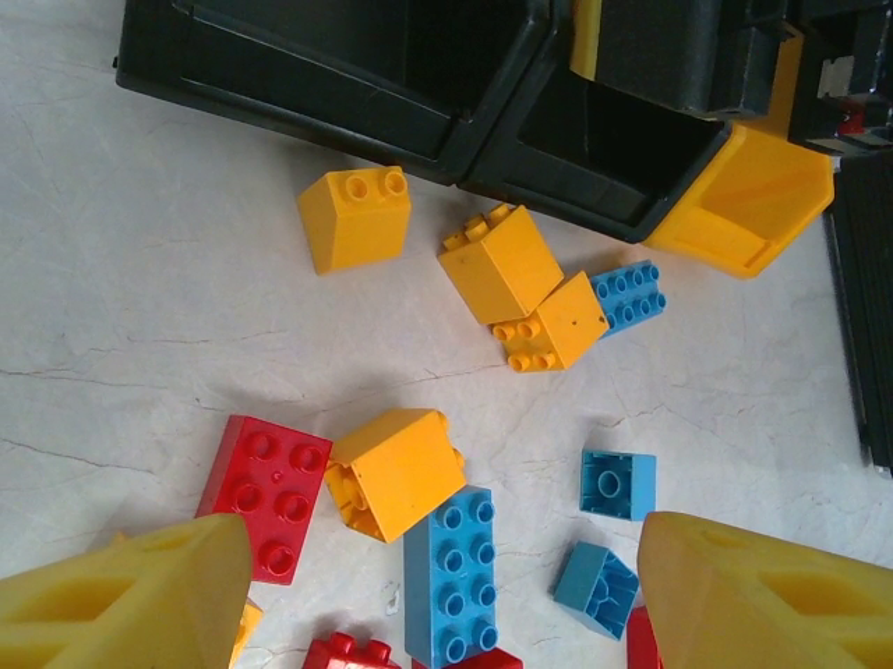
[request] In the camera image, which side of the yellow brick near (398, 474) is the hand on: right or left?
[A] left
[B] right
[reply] B
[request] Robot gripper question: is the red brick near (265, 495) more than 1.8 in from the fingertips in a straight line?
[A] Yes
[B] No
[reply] A
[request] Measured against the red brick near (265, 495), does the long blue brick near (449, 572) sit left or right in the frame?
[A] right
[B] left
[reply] A
